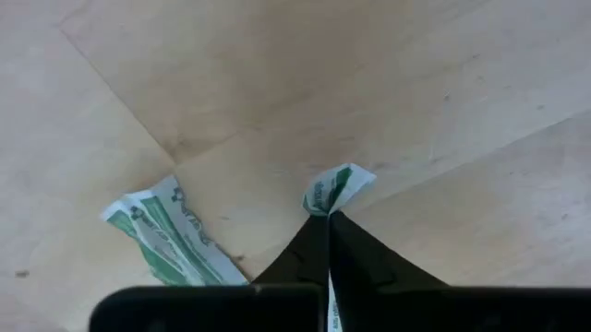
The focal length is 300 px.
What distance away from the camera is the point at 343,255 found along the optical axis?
3.10 inches

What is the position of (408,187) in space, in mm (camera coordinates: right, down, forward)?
(38, 6, 101)

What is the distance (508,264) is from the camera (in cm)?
12.5

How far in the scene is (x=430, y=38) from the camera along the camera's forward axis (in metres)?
0.08

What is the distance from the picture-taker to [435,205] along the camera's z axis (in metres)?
0.11

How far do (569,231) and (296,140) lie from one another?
117 mm

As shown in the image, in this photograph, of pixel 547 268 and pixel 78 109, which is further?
pixel 547 268

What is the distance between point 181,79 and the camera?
0.08 m

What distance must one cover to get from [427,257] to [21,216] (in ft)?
0.48

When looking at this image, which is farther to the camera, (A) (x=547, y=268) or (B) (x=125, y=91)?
(A) (x=547, y=268)

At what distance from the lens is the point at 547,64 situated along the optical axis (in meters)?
0.08

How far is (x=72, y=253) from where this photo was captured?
0.11m

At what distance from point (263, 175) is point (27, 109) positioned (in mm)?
68

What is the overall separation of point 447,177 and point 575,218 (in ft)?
0.20

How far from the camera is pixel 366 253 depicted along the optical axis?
0.07 m

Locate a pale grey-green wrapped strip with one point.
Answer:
(337, 188)

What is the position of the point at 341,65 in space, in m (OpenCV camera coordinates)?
(0.012, -0.028, 0.081)

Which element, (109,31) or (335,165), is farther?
(335,165)
